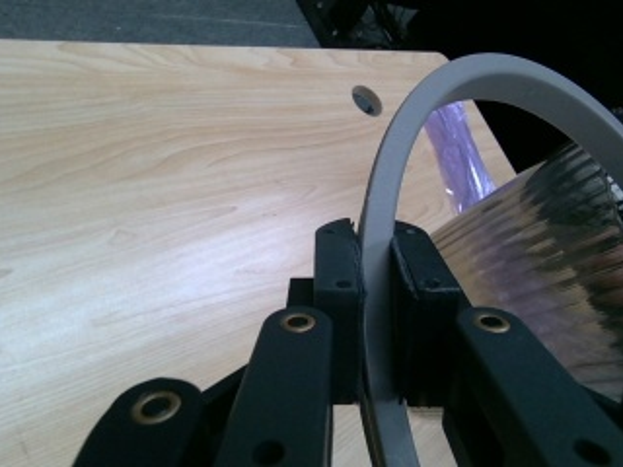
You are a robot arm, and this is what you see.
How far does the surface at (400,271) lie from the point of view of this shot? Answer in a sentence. The distance from the camera to the surface at (400,271) is 8.3 cm.
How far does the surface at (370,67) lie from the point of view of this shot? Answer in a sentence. The distance from the camera to the surface at (370,67) is 59.6 cm.
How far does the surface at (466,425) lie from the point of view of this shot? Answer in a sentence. The distance from the camera to the surface at (466,425) is 7.0 cm.
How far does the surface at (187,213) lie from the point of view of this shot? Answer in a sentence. The distance from the camera to the surface at (187,213) is 37.1 cm.
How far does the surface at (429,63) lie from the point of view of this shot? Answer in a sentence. The distance from the camera to the surface at (429,63) is 68.3 cm.
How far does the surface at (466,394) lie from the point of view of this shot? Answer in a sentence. The distance from the camera to the surface at (466,394) is 7.0 cm.
